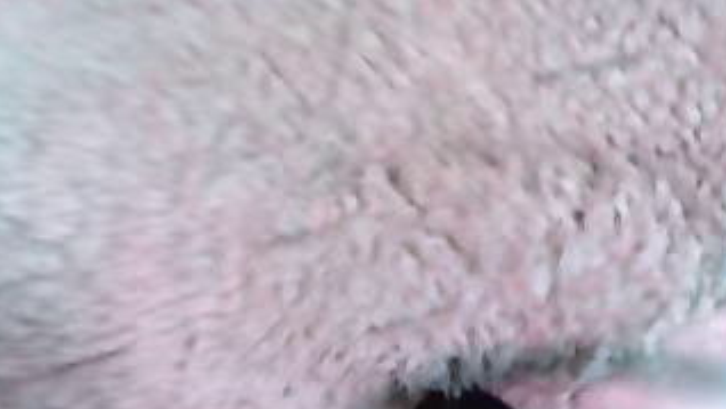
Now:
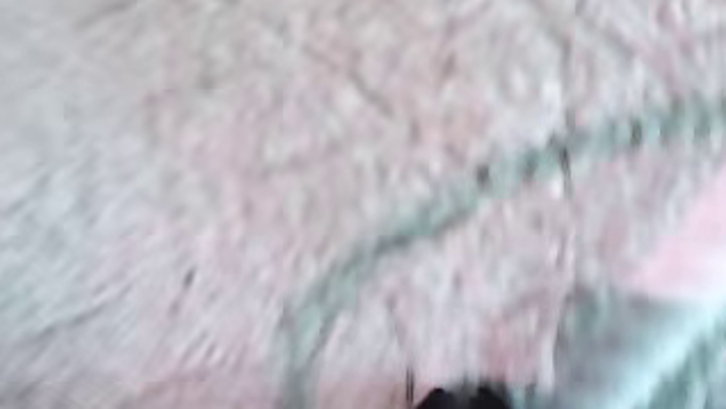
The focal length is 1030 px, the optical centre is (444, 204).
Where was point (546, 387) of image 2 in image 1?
out of view
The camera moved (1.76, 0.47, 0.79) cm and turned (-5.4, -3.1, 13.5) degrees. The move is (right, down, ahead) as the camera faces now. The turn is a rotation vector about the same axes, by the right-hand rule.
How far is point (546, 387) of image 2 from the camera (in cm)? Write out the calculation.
Same point in image 1: out of view, so can't triangulate
Estimated depth ≈ 13.0 cm
